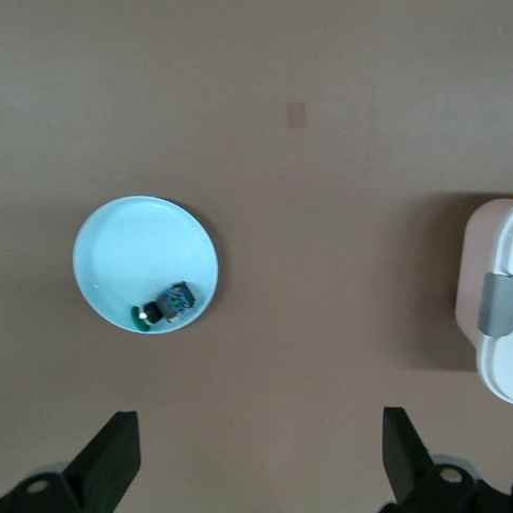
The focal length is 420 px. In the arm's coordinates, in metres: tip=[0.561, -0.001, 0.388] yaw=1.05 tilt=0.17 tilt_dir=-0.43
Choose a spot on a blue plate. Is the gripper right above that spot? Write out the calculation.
Blue plate: at (140, 245)
Going straight down, the gripper lands at: (276, 233)
Error right in the image ≈ -0.181 m
Error up in the image ≈ -0.010 m
Image right, in the arm's axes = (cos(yaw), sin(yaw)) = (cos(1.05), sin(1.05)) = (0.498, 0.867)
Image up, in the arm's axes = (-sin(yaw), cos(yaw)) = (-0.867, 0.498)
Move = error right × image right + error up × image up = -0.181 × (0.498, 0.867) + (-0.010) × (-0.867, 0.498) = (-0.081, -0.162) m
Goal = tip + move = (0.561, -0.001) + (-0.081, -0.162) = (0.480, -0.163) m
Distance to move = √((-0.081)² + (-0.162)²) = 0.181 m
Lined up (within 0.02 m)? 0.181 ≥ 0.02, so no
